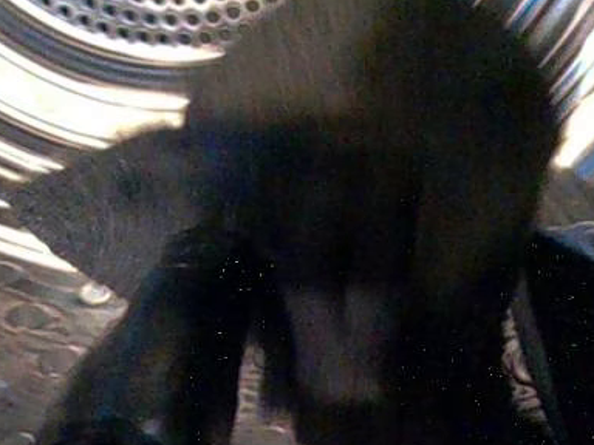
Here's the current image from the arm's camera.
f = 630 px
**From this vantage point, how far off is the blurred black garment at (x=367, y=159)?**
roughly 82 mm

**distance camera the spot at pixel (x=518, y=268)**
roughly 84 mm

**Is the gap between the camera and the spot at pixel (x=76, y=67) smaller than 500 mm?**
yes

**how far away is the blurred black garment at (x=367, y=159) from the spot at pixel (x=84, y=3)**
roughly 386 mm

**What depth would a depth sensor at the camera report for the spot at pixel (x=327, y=227)?**
roughly 86 mm

**Compute the depth of the spot at pixel (x=280, y=240) in camera coordinates.**
roughly 90 mm

